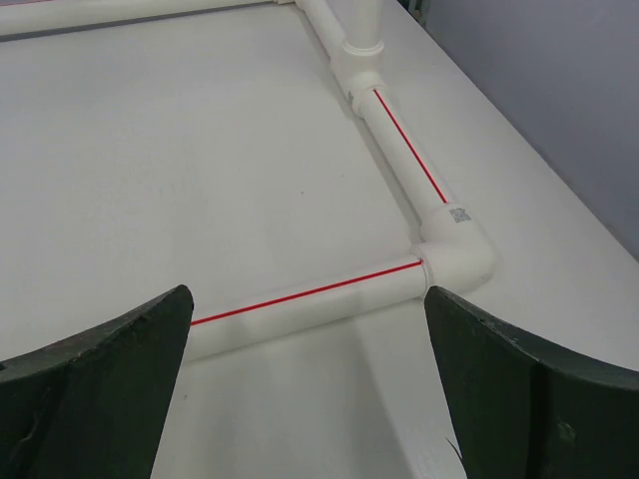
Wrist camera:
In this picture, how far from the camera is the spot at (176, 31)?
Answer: Maybe 16.0 in.
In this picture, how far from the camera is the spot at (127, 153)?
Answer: Maybe 11.9 in.
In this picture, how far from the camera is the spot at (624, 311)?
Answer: Maybe 9.2 in.
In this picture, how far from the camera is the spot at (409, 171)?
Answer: Maybe 10.6 in.
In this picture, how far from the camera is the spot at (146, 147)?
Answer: Maybe 12.1 in.
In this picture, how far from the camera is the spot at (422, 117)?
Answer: Maybe 13.2 in.
